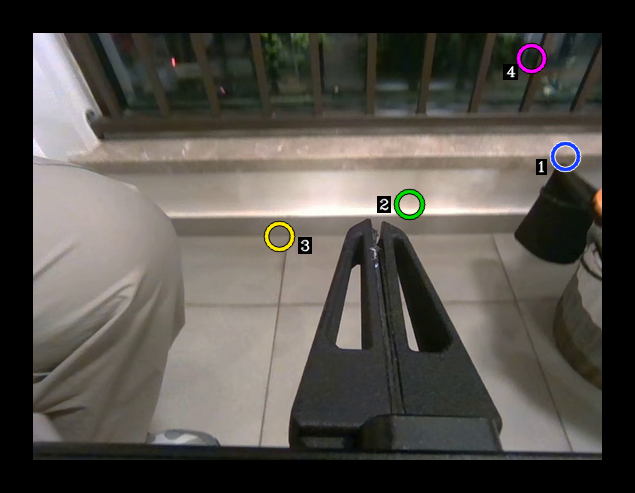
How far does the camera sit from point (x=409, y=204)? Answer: 102.8cm
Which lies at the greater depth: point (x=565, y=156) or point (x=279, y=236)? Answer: point (x=279, y=236)
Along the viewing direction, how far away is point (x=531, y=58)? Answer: 83.9cm
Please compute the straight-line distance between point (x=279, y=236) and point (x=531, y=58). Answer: 75.6cm
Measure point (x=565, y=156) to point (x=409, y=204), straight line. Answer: 38.3cm
